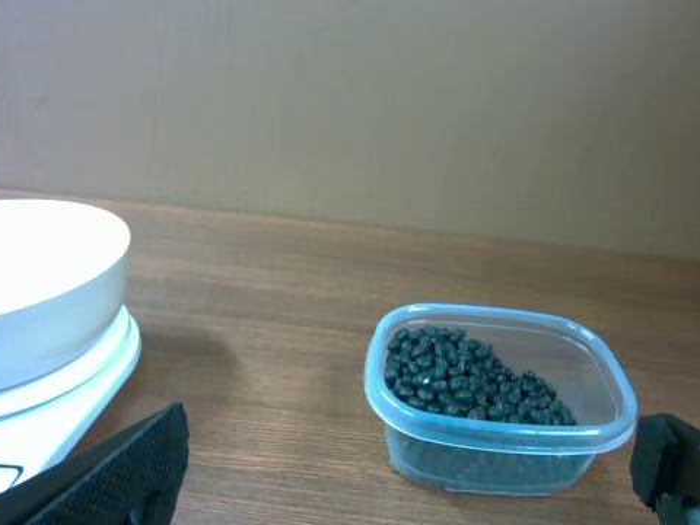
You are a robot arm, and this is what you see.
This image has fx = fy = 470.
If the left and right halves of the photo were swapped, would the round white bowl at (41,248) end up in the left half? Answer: no
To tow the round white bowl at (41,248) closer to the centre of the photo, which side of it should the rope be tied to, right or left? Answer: right
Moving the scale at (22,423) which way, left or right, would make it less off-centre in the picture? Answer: right
